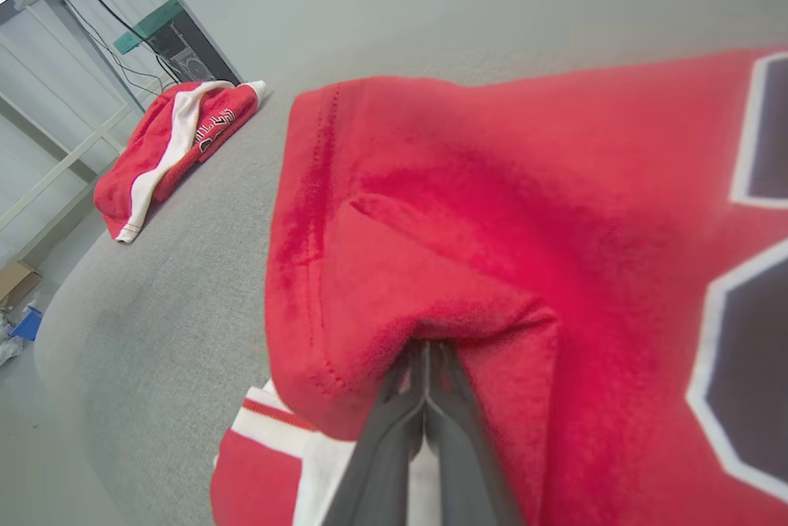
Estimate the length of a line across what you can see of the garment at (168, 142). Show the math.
Actual span: about 18.5 cm
Edges: (101, 214), (227, 82)
Apparent span = sqrt((227 - 101)^2 + (214 - 82)^2) = 182 px
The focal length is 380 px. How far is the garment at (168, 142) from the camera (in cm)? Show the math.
Depth = focal length * actual span / apparent span = 380 * 18.5 / 182 = 38.6 cm
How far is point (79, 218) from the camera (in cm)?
189.0
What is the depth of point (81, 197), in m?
1.887
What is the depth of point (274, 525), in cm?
10.6
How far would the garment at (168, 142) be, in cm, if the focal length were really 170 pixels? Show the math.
Depth = focal length * actual span / apparent span = 170 * 18.5 / 182 = 17.3 cm
